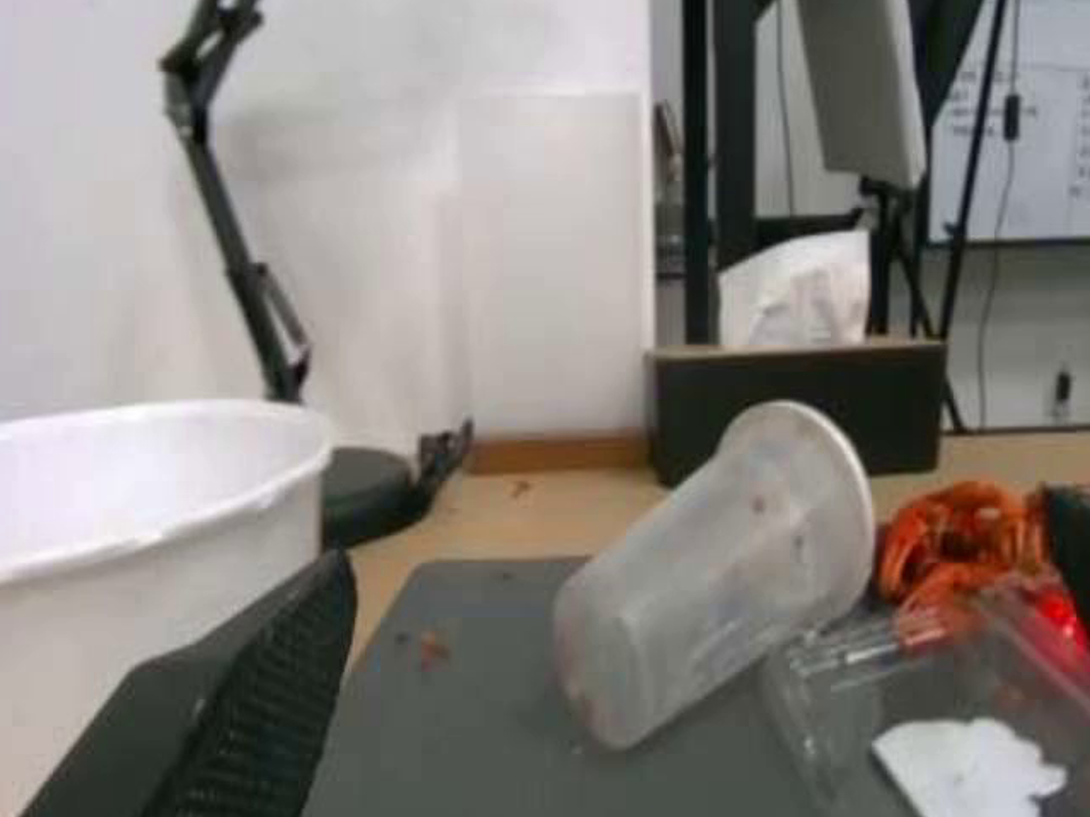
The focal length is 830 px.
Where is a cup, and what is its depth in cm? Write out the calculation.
Pixel: (710, 596)
Endpoints: (582, 715), (855, 454)
Size in pixels = sqrt((855 - 582)^2 + (715 - 454)^2) = 378 px
Real size: about 15.6 cm
Depth = focal length * real size / size in pixels = 830 * 15.6 / 378 = 34.3 cm
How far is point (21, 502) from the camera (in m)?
0.420
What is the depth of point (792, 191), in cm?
241.1
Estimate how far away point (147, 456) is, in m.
0.450
